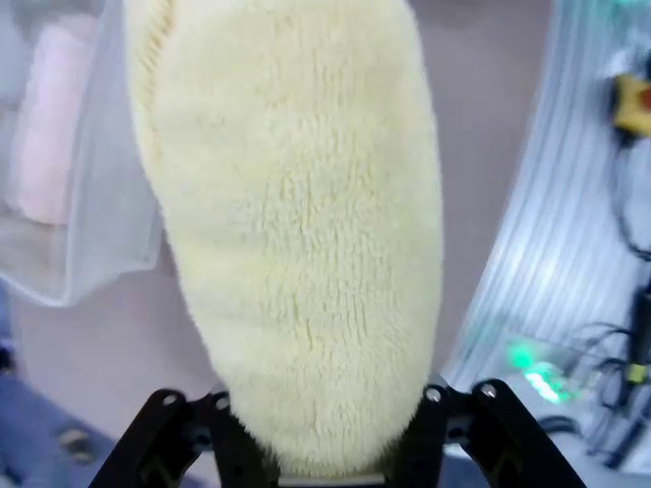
Of the spot at <58, 108> and the basket at <107, 214>, the one sitting further away is the spot at <58, 108>.
The photo places the yellow towel at <296, 234> at a depth of 7 cm.
For the pink towel at <46, 133> versus the spot at <390, 364>, the deeper object is the pink towel at <46, 133>.
The distance separating the pink towel at <46, 133> and the yellow towel at <296, 234> is roughly 45 cm.
The extra depth of the spot at <447, 145> over the spot at <322, 198> is 24 cm.
The front-to-back separation from the spot at <459, 251> back to the spot at <509, 379> is 16 cm.
Taking depth into account, the spot at <509, 379> and the basket at <107, 214> are 56 cm apart.
